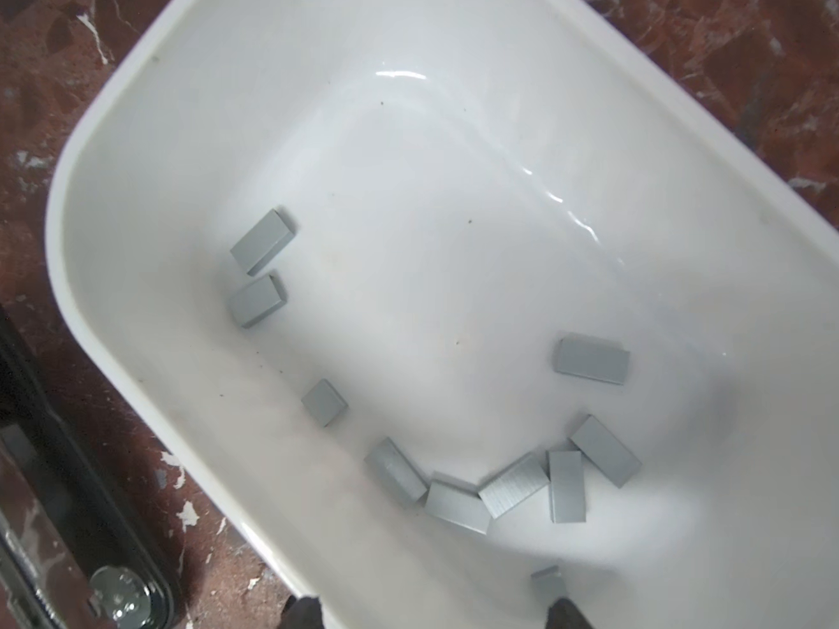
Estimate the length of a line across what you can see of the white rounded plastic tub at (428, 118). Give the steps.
Actual size ≈ 16.9 cm
Opposite edges: (271, 569), (708, 113)
Size in the image = √((708 − 271)² + (569 − 113)²) = 632 px
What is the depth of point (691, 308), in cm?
16.6
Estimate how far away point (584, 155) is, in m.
0.159
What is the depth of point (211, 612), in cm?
19.2
